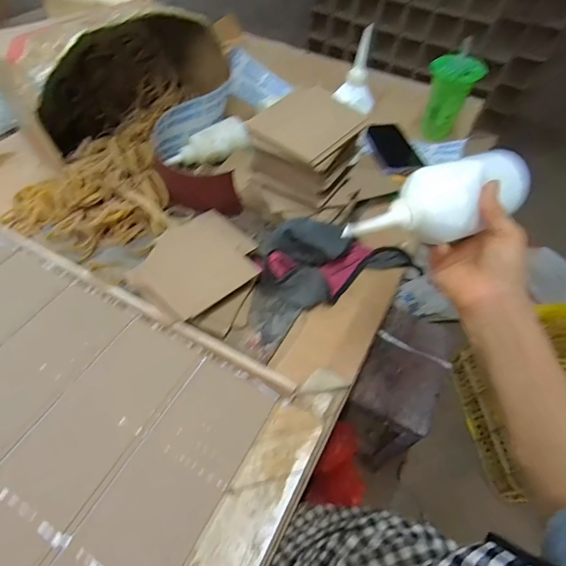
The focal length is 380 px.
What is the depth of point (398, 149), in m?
0.71
